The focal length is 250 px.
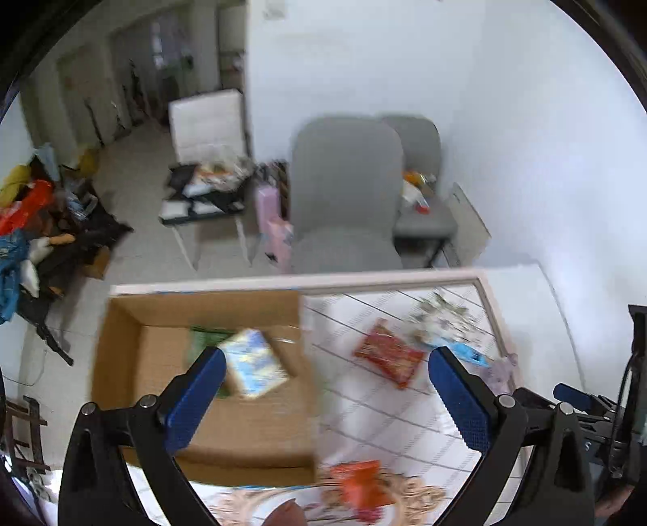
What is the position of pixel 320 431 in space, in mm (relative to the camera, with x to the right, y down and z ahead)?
(-8, 241, 330)

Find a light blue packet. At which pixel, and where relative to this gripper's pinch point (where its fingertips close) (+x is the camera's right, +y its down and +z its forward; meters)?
(257, 361), offset (-0.104, 0.096, 0.220)

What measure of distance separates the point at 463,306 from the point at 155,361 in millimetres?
623

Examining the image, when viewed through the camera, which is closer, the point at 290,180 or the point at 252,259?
the point at 290,180

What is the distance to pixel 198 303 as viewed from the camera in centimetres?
33.8

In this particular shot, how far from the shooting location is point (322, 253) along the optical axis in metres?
0.888

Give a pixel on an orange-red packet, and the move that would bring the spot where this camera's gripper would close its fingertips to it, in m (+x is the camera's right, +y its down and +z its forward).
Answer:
(360,486), offset (0.051, 0.281, 0.140)

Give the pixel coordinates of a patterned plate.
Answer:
(420, 501)

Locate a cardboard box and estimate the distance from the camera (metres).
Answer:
(121, 335), 0.299 metres

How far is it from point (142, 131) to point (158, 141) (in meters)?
0.831

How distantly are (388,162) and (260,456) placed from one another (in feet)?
2.803

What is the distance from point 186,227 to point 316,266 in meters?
1.155

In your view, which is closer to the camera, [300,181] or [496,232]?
[300,181]

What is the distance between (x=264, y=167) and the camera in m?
1.070

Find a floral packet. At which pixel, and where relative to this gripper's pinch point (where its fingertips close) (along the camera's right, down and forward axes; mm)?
[440, 319], offset (231, 54, 325)

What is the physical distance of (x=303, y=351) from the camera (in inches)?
15.66

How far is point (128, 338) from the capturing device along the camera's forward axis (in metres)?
0.316

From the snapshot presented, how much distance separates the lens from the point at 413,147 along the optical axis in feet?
3.432

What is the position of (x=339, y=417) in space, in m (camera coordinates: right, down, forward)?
(0.021, 0.223, 0.345)

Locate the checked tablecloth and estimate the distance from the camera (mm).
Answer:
(404,425), 340 mm

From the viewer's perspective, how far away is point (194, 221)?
0.986m

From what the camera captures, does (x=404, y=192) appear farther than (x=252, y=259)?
No

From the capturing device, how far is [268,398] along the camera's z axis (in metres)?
0.346
